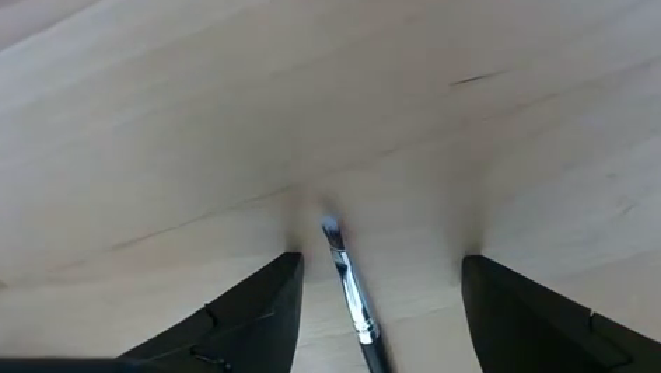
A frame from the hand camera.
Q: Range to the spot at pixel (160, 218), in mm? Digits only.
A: 91
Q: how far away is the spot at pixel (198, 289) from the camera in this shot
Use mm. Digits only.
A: 101
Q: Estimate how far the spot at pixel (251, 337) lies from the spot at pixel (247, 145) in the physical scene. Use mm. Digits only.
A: 33
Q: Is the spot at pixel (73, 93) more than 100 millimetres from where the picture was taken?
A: no
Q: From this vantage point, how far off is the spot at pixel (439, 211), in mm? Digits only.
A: 86
